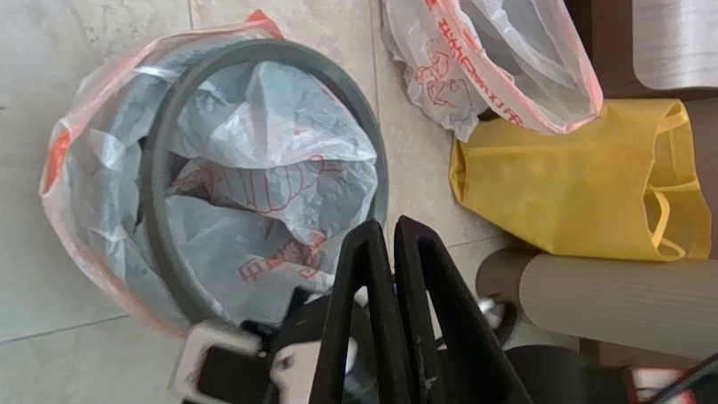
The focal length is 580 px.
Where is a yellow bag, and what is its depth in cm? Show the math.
Pixel: (573, 176)
Opposite edges: (451, 184), (699, 179)
Size in the image = √((699 - 451)² + (184 - 179)²) = 248 px
True size ≈ 37.6 cm
Distance from the camera = focal length × true size / size in the image = 580 × 37.6 / 248 = 87.9 cm
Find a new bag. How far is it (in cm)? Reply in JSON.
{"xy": [272, 159], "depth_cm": 49.8}
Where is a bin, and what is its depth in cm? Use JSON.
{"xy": [104, 204], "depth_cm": 41.8}
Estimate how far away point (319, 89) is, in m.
0.52
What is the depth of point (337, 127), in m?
0.53
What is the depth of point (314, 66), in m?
0.50
